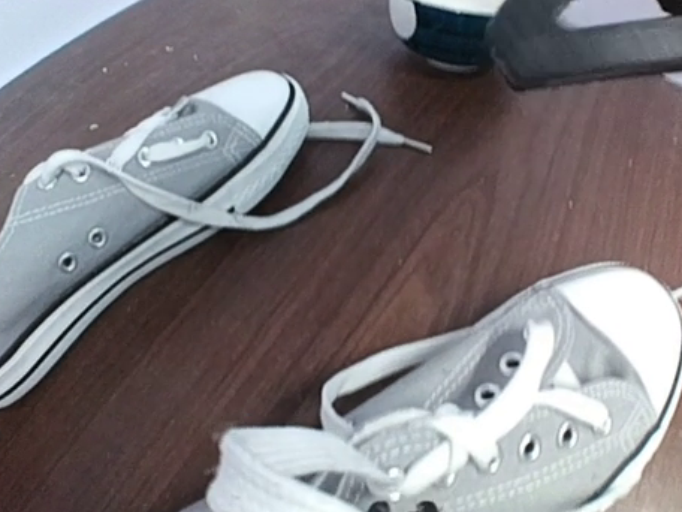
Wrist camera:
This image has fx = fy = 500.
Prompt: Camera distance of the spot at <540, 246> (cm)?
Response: 25.5 cm

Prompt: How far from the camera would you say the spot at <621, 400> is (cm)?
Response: 14.8 cm

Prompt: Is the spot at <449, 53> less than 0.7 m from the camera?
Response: Yes

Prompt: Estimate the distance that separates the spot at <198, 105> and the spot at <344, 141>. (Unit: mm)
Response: 96 mm

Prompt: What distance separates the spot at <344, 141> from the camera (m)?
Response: 0.311 m

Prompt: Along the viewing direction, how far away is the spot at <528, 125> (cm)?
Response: 32.4 cm

